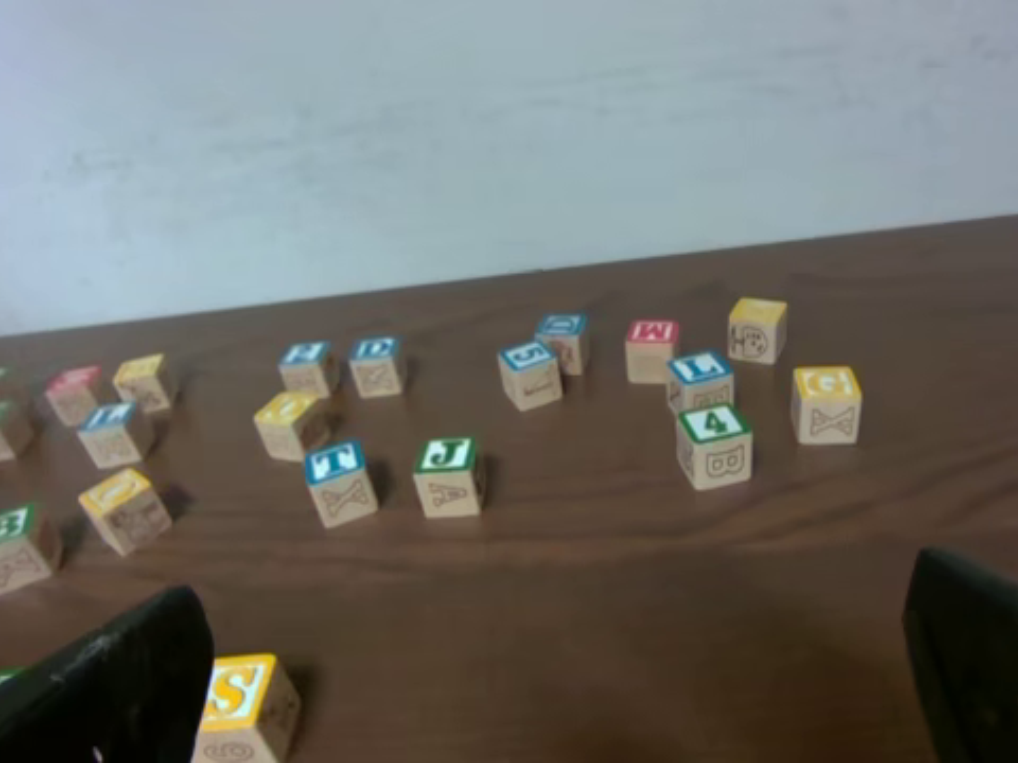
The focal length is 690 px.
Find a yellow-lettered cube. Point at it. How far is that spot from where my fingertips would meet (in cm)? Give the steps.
Where the fingertips would meet: at (534, 630), depth: about 9.5 cm
Yellow-lettered cube: at (126, 509), depth: about 36.2 cm
Forward = object depth - fingertip depth = 36.2 - 9.5 = 26.7 cm
Right of the fingertips: about -21.7 cm
Down from the fingertips: about 3.5 cm
Straight-line distance = sqrt(forward^2 + right^2 + down^2) = sqrt(26.7^2 + (-21.7)^2 + 3.5^2) = 34.6 cm
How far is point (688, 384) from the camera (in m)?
0.380
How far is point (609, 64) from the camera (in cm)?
53.4
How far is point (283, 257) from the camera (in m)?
0.623
